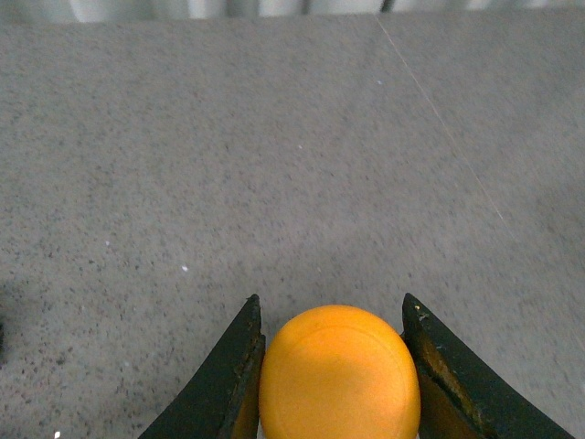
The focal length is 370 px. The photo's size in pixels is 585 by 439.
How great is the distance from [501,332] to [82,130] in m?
0.363

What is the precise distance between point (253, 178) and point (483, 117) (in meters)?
0.263

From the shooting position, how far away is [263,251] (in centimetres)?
26.8

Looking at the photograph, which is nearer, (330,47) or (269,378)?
(269,378)

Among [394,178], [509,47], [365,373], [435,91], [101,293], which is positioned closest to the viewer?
[365,373]

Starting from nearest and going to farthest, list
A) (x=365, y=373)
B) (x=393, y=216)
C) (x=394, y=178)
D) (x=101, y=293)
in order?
(x=365, y=373) → (x=101, y=293) → (x=393, y=216) → (x=394, y=178)

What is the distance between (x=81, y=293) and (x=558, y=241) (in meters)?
0.375

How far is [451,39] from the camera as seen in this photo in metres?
0.463

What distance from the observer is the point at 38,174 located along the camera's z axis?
10.74 inches

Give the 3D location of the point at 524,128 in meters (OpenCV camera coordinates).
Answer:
(0.250, -0.104, 0.389)

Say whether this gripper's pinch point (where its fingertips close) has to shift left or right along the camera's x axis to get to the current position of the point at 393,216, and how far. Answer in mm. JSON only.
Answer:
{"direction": "right", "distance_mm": 75}

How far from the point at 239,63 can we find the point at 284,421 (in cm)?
37.2

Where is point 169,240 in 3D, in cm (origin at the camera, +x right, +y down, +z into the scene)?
(-8.8, 1.2, 26.1)

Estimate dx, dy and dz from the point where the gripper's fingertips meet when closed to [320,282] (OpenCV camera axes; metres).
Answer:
(0.011, 0.019, 0.159)

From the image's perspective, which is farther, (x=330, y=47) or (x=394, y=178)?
(x=330, y=47)

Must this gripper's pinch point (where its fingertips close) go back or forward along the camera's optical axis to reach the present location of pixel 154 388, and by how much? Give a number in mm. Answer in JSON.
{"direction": "forward", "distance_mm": 109}

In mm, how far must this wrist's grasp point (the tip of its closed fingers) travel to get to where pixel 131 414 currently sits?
165

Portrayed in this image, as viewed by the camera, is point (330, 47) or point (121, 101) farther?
point (330, 47)

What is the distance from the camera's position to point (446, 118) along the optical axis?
14.88 inches

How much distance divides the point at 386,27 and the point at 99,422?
493 mm

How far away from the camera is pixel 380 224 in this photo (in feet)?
0.966

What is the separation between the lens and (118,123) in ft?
1.019

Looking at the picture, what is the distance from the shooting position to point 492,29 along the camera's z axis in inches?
19.36

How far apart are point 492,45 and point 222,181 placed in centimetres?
41.2

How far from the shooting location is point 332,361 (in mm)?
77

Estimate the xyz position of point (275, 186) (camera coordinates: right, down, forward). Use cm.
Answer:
(-1.4, -3.2, 30.0)

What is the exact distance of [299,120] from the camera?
0.345m
